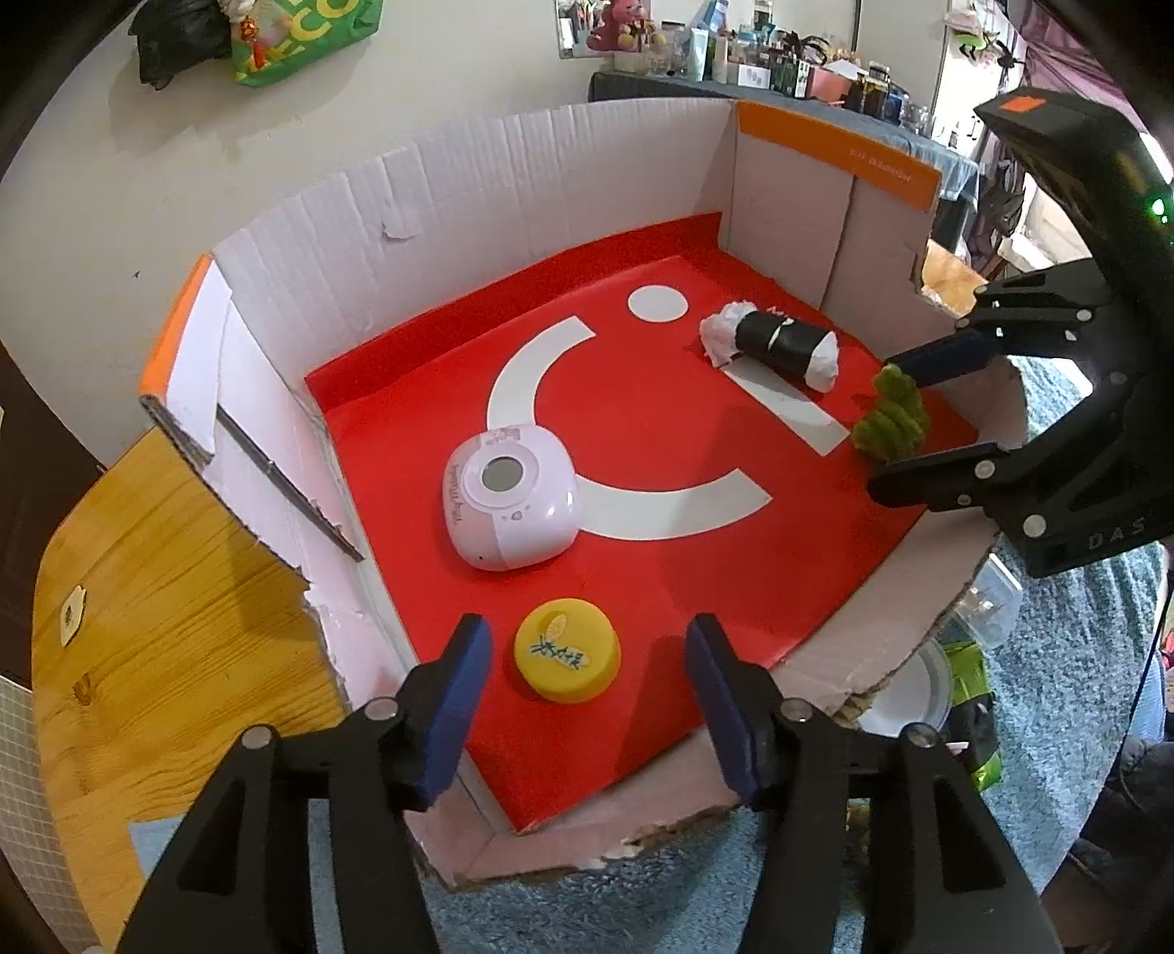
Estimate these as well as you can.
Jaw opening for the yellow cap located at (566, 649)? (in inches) About 1.2 in.
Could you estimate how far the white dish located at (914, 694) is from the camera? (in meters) That's 0.123 m.
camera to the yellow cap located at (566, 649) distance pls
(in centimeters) About 12.4 cm.
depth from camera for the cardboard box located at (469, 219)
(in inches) The camera is 6.8 in from the cardboard box located at (469, 219).
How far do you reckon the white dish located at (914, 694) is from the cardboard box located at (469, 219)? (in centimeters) It comes to 27.1 cm.
